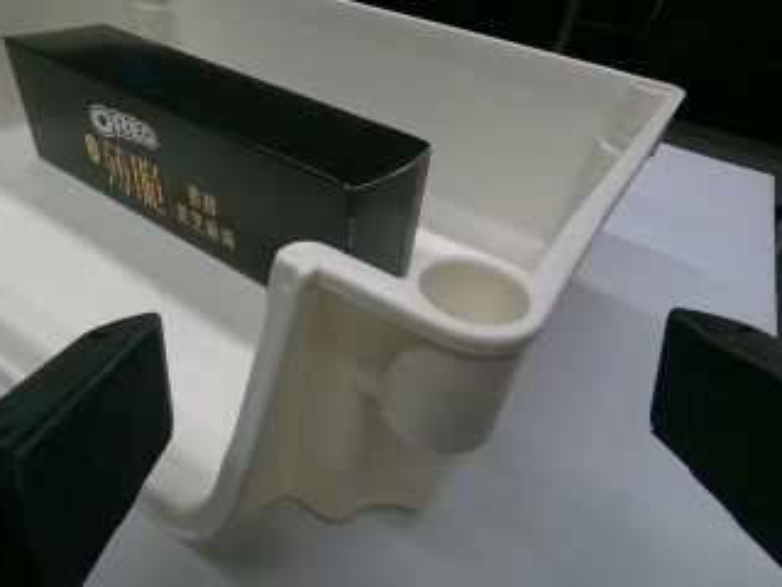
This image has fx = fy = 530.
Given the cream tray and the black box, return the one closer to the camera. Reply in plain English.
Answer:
The nearer one is the cream tray.
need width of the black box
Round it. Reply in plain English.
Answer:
Somewhere near 3 inches.
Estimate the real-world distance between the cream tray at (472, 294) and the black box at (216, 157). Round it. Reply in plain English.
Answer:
Estimated: 5 inches.
